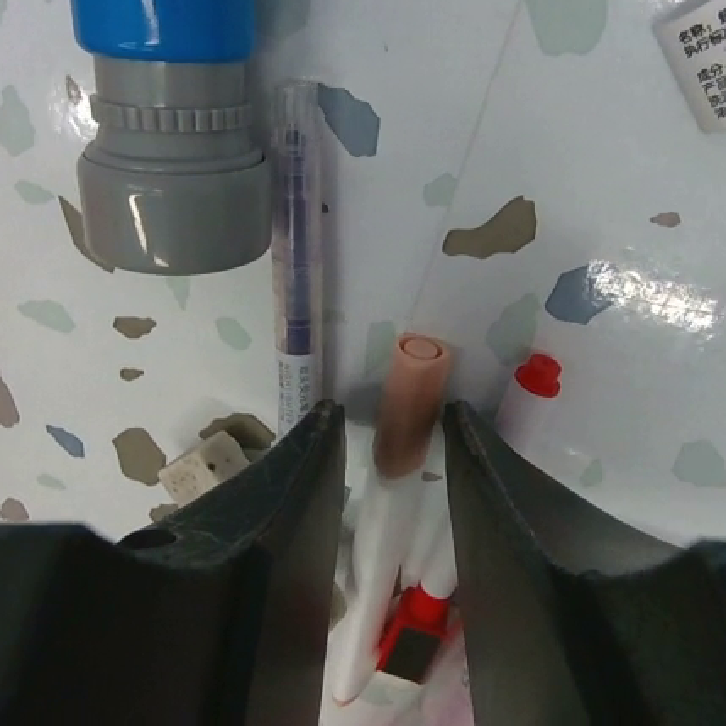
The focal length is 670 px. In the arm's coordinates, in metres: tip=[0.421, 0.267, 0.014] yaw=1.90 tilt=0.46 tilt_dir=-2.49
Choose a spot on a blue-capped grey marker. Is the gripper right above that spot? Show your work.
Blue-capped grey marker: at (173, 100)
Going straight down, the gripper lands at: (393, 410)
Error right in the picture ≈ -0.030 m
Error up in the picture ≈ 0.068 m
Picture right, in the arm's axes = (cos(yaw), sin(yaw)) = (cos(1.90), sin(1.90)) = (-0.323, 0.946)
Picture up, in the arm's axes = (-sin(yaw), cos(yaw)) = (-0.946, -0.323)
Move = error right × picture right + error up × picture up = -0.030 × (-0.323, 0.946) + 0.068 × (-0.946, -0.323) = (-0.055, -0.050) m
Target = tip + move = (0.421, 0.267) + (-0.055, -0.050) = (0.366, 0.217) m
Distance to move = √((-0.055)² + (-0.050)²) = 0.074 m
Lined up (within 0.02 m)? 0.074 ≥ 0.02, so no
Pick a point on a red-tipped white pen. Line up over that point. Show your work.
Red-tipped white pen: at (535, 374)
Going straight down, the gripper lands at: (393, 410)
Error right in the picture ≈ 0.030 m
Error up in the picture ≈ 0.012 m
Picture right, in the arm's axes = (cos(yaw), sin(yaw)) = (cos(1.90), sin(1.90)) = (-0.323, 0.946)
Picture up, in the arm's axes = (-sin(yaw), cos(yaw)) = (-0.946, -0.323)
Move = error right × picture right + error up × picture up = 0.030 × (-0.323, 0.946) + 0.012 × (-0.946, -0.323) = (-0.021, 0.025) m
Target = tip + move = (0.421, 0.267) + (-0.021, 0.025) = (0.400, 0.292) m
Distance to move = √((-0.021)² + 0.025²) = 0.033 m
Already lined up (within 0.02 m)? 0.033 ≥ 0.02, so no
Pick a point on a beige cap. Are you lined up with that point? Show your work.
Beige cap: at (410, 396)
Going straight down, the gripper lands at: (393, 410)
Error right in the picture ≈ 0.004 m
Error up in the picture ≈ 0.007 m
Picture right, in the arm's axes = (cos(yaw), sin(yaw)) = (cos(1.90), sin(1.90)) = (-0.323, 0.946)
Picture up, in the arm's axes = (-sin(yaw), cos(yaw)) = (-0.946, -0.323)
Move = error right × picture right + error up × picture up = 0.004 × (-0.323, 0.946) + 0.007 × (-0.946, -0.323) = (-0.008, 0.002) m
Target = tip + move = (0.421, 0.267) + (-0.008, 0.002) = (0.413, 0.269) m
Distance to move = √((-0.008)² + 0.002²) = 0.008 m
Lined up (within 0.02 m)? 0.008 < 0.02, so yes
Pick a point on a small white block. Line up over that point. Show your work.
Small white block: at (203, 459)
Going straight down, the gripper lands at: (393, 410)
Error right in the picture ≈ -0.048 m
Error up in the picture ≈ -0.021 m
Picture right, in the arm's axes = (cos(yaw), sin(yaw)) = (cos(1.90), sin(1.90)) = (-0.323, 0.946)
Picture up, in the arm's axes = (-sin(yaw), cos(yaw)) = (-0.946, -0.323)
Move = error right × picture right + error up × picture up = -0.048 × (-0.323, 0.946) + (-0.021) × (-0.946, -0.323) = (0.035, -0.039) m
Target = tip + move = (0.421, 0.267) + (0.035, -0.039) = (0.456, 0.228) m
Distance to move = √(0.035² + (-0.039)²) = 0.052 m
Already lined up (within 0.02 m)? 0.052 ≥ 0.02, so no
